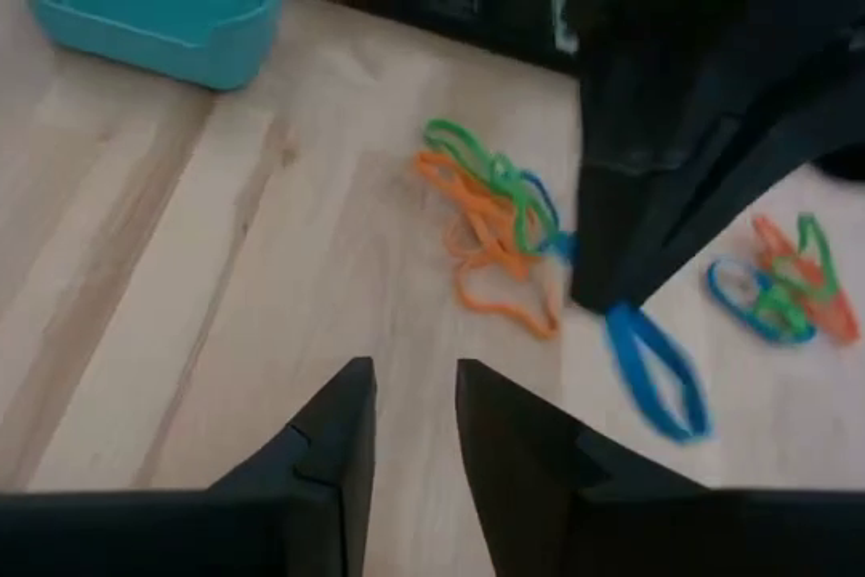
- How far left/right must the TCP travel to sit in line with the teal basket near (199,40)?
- Estimate: 10.4cm left.
